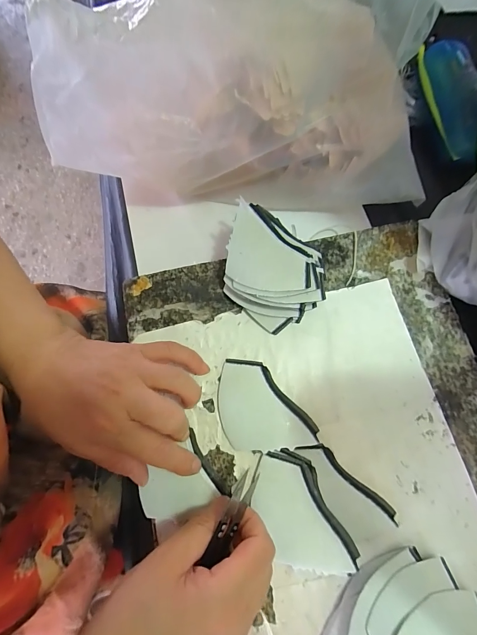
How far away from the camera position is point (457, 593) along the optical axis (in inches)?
8.54

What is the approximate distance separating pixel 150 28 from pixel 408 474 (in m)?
0.362

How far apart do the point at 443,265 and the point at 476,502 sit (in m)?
0.197

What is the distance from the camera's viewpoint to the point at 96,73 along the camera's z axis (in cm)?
20.0

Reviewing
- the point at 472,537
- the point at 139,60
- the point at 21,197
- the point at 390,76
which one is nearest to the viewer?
the point at 139,60

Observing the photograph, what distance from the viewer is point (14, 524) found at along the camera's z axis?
253 millimetres

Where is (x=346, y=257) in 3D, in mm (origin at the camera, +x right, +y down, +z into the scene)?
(105, -59, 307)

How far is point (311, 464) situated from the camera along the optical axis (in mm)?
255

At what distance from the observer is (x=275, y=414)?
26.5 centimetres

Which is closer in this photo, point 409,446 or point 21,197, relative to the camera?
point 409,446

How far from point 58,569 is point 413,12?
0.618 m

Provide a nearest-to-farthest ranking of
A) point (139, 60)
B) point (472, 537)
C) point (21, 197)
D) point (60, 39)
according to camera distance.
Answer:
1. point (60, 39)
2. point (139, 60)
3. point (472, 537)
4. point (21, 197)

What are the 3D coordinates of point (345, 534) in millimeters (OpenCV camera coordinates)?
(81, 163, 237)

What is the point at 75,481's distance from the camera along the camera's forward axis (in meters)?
0.296

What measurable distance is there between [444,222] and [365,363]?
0.492 feet

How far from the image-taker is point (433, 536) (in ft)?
0.789

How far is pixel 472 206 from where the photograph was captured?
27.5cm

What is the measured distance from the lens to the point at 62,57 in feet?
0.580

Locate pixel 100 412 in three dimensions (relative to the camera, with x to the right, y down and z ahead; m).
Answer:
(-0.095, 0.065, 0.217)

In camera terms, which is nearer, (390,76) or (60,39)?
(60,39)

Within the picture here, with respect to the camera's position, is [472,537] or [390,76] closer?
[472,537]

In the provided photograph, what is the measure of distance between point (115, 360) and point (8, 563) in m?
0.189

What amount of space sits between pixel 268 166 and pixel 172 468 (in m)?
0.289
